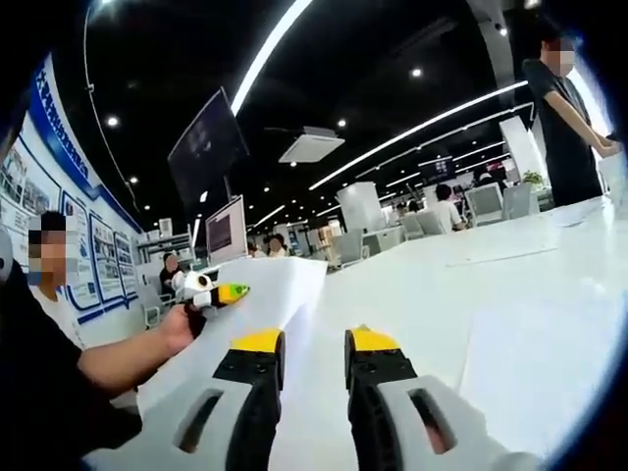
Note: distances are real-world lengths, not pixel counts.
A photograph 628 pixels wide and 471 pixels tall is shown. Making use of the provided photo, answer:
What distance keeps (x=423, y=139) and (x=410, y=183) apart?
1.28 meters

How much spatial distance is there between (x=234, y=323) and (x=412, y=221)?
10.731ft

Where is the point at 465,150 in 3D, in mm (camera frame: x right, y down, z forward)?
(4483, -2618, 4508)

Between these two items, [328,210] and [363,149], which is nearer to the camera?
[363,149]

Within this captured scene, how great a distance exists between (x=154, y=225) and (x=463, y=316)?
6.17 metres

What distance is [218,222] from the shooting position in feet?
2.85

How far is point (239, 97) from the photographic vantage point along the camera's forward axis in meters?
1.68

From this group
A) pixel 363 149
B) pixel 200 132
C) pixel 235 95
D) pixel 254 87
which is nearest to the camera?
pixel 200 132

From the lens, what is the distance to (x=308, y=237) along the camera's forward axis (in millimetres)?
5250

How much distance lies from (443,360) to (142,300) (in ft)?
10.66

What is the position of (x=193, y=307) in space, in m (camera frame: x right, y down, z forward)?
(-0.196, 0.112, 0.283)

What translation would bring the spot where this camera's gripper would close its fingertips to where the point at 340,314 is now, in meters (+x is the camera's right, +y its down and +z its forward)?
(0.036, 0.079, 0.221)

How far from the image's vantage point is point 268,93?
7.069 feet

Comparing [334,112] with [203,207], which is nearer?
[334,112]

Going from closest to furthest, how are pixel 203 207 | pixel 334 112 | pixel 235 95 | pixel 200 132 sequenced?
1. pixel 200 132
2. pixel 235 95
3. pixel 334 112
4. pixel 203 207

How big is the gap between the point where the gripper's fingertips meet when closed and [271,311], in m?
0.12

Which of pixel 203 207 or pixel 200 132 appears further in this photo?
pixel 203 207

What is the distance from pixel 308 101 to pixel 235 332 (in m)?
3.09

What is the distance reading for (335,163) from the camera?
4.75m

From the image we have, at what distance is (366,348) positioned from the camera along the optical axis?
8.4 centimetres

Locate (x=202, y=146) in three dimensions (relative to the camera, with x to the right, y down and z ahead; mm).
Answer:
(-490, -405, 748)

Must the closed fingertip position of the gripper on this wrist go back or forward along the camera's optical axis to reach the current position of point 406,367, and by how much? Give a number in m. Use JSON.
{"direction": "back", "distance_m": 0.061}

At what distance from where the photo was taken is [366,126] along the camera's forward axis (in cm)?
341.9

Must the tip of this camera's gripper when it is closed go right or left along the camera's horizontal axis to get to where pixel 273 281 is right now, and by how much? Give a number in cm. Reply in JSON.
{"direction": "left", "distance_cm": 6.5}

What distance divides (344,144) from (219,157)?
12.412 feet

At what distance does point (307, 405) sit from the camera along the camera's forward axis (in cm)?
13.4

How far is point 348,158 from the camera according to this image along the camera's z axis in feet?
14.88
